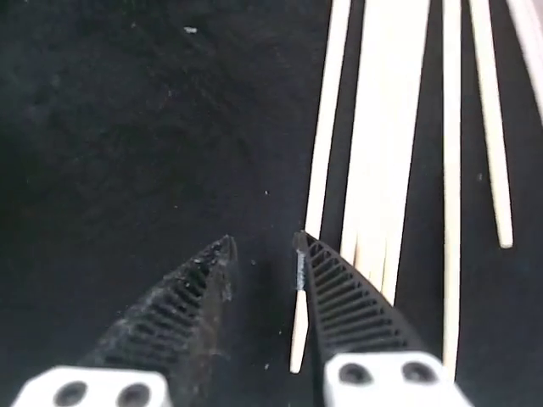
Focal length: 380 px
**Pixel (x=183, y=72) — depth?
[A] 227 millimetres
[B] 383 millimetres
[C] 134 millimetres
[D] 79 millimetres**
C

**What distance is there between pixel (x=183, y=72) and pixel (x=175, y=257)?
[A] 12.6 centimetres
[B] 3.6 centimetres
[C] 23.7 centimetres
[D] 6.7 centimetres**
D

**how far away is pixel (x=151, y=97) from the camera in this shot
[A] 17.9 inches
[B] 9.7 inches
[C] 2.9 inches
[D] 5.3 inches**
D

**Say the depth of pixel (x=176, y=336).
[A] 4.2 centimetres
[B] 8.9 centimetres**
B

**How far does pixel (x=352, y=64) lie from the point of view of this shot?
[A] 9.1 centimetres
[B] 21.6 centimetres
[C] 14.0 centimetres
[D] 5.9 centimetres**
C

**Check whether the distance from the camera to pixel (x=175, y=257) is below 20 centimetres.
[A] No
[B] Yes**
B

